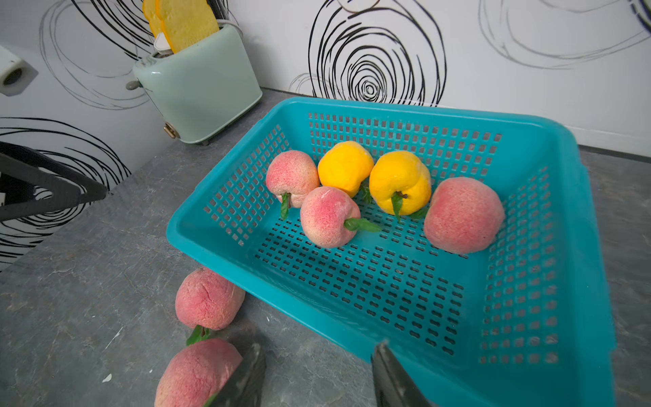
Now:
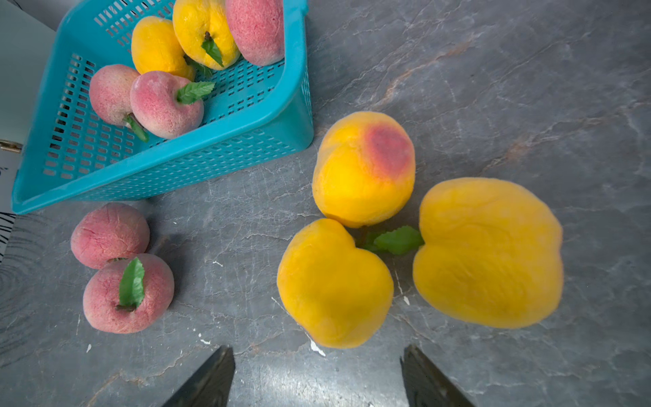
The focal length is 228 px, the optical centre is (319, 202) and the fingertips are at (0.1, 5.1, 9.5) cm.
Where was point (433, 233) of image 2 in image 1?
out of view
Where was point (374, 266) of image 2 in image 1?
out of view
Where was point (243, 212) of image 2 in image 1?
[349, 379]
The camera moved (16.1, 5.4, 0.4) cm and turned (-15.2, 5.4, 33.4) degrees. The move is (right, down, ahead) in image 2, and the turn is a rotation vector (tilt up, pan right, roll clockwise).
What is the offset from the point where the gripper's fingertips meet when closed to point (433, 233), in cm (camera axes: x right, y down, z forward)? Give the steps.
Match in image 1: out of view, so can't triangulate
Depth: about 12.4 cm
Right of the camera = (x - centre x) * depth / focal length = (433 - 319) * 12.4 / 228 = 6.2 cm
Down from the camera = (y - centre y) * depth / focal length = (233 - 202) * 12.4 / 228 = 1.7 cm
Offset = (right, down, depth) - fingertips = (6.2, 1.7, 12.4) - (0.1, 5.1, 9.5) = (6.1, -3.4, 2.9) cm
Between the fingers? no
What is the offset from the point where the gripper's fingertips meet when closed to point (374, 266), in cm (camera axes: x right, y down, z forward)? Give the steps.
Match in image 1: out of view, so can't triangulate
Depth: about 14.4 cm
Right of the camera: about 3.5 cm
Down from the camera: about 3.8 cm
Offset = (right, down, depth) - fingertips = (3.5, 3.8, 14.4) - (0.1, 5.1, 9.5) = (3.4, -1.3, 4.9) cm
Between the fingers? no
